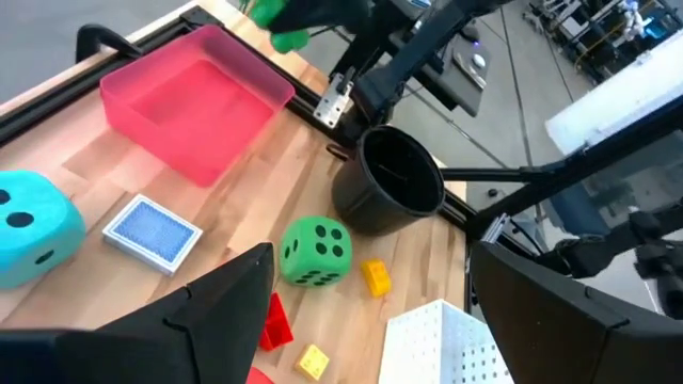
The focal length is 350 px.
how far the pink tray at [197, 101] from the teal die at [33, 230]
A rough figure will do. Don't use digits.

three hundred thirty-four millimetres

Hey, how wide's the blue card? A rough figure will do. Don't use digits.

ninety-one millimetres

